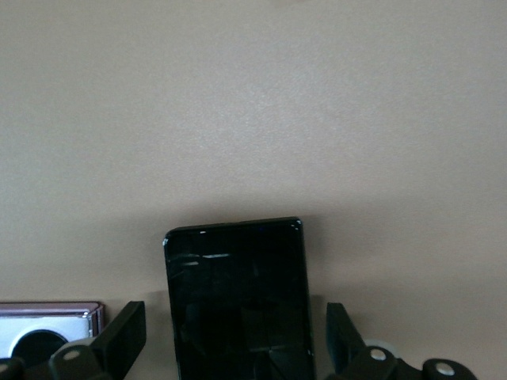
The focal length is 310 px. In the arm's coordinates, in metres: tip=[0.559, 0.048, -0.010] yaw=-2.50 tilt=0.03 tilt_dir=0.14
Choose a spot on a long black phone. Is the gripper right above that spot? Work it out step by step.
Long black phone: pixel (238, 297)
Spot straight below the gripper: (236, 309)
Error right in the image ≈ 0.003 m
Error up in the image ≈ 0.016 m
Image right, in the arm's axes = (cos(yaw), sin(yaw)) = (cos(-2.50), sin(-2.50)) = (-0.801, -0.598)
Image up, in the arm's axes = (-sin(yaw), cos(yaw)) = (0.598, -0.801)
Move = error right × image right + error up × image up = 0.003 × (-0.801, -0.598) + 0.016 × (0.598, -0.801) = (0.007, -0.015) m
Target = tip + move = (0.559, 0.048) + (0.007, -0.015) = (0.566, 0.033) m
Distance to move = √(0.007² + (-0.015)²) = 0.017 m
Lined up (within 0.02 m)? 0.017 < 0.02, so yes
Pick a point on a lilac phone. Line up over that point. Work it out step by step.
Lilac phone: pixel (43, 328)
Spot straight below the gripper: (236, 309)
Error right in the image ≈ -0.096 m
Error up in the image ≈ -0.003 m
Image right, in the arm's axes = (cos(yaw), sin(yaw)) = (cos(-2.50), sin(-2.50)) = (-0.801, -0.598)
Image up, in the arm's axes = (-sin(yaw), cos(yaw)) = (0.598, -0.801)
Move = error right × image right + error up × image up = -0.096 × (-0.801, -0.598) + (-0.003) × (0.598, -0.801) = (0.075, 0.060) m
Target = tip + move = (0.559, 0.048) + (0.075, 0.060) = (0.634, 0.108) m
Distance to move = √(0.075² + 0.060²) = 0.096 m
Already lined up (within 0.02 m)? 0.096 ≥ 0.02, so no
